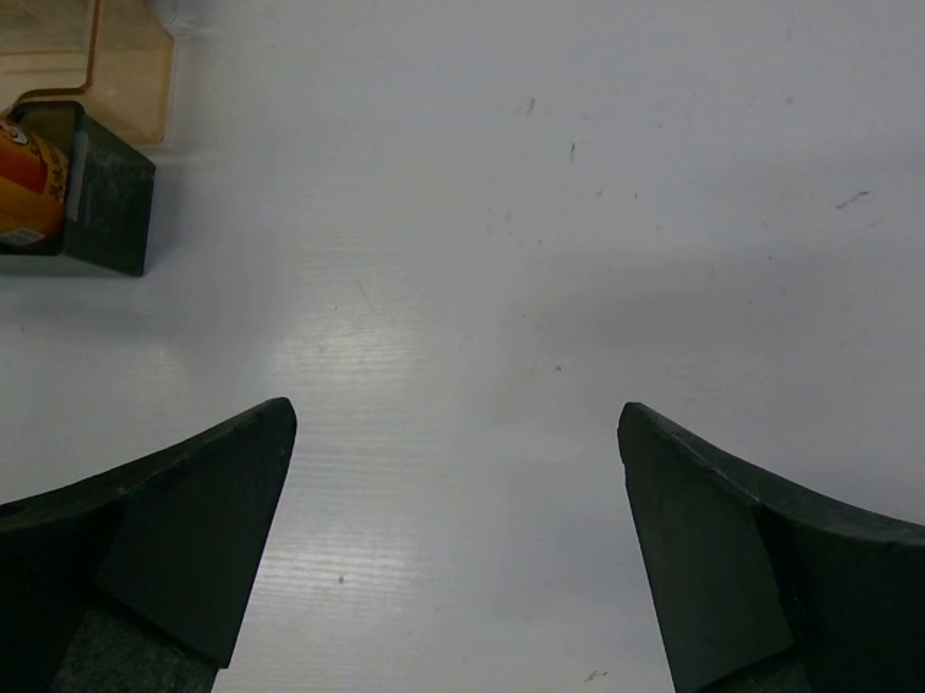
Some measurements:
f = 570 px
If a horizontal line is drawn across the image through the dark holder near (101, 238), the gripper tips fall below it.
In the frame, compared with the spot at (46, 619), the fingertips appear higher.
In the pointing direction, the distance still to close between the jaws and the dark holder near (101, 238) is 6.0 in.
